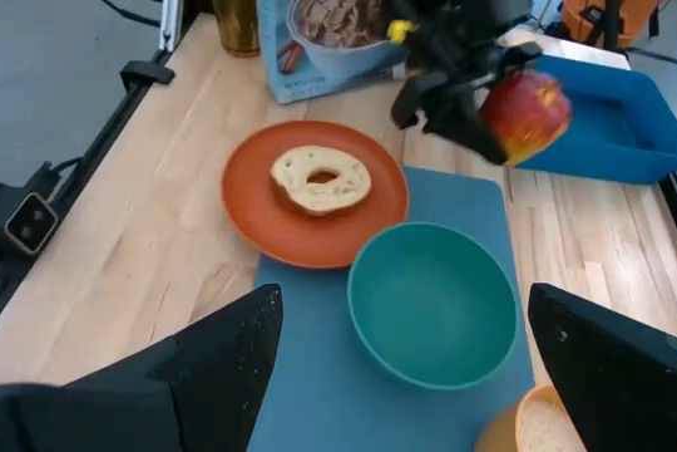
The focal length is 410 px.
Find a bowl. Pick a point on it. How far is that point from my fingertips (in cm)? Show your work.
Where the fingertips would meet: at (412, 297), depth ≈ 10.9 cm
Bowl: at (431, 300), depth ≈ 40.0 cm
Ahead = object depth − fingertip depth = 40.0 − 10.9 = 29.1 cm
Right of the fingertips ≈ 4.8 cm
Down from the fingertips ≈ 5.2 cm
Straight-line distance = √(ahead² + right² + down²) = √(29.1² + 4.8² + 5.2²) = 29.9 cm
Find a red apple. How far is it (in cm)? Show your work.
Location: (527, 112)
Edges: (492, 130), (562, 93)
Size in the image = √((562 − 492)² + (130 − 93)²) = 79 px
Physical size ≈ 6.4 cm
Depth = focal length × physical size ÷ size in the image = 410 × 6.4 ÷ 79 = 33.2 cm
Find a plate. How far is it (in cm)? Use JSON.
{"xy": [312, 242], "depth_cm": 41.5}
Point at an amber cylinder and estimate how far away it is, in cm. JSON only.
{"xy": [233, 23], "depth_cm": 54.6}
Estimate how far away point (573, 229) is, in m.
0.51
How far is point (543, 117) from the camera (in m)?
0.34
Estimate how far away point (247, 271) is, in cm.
40.2
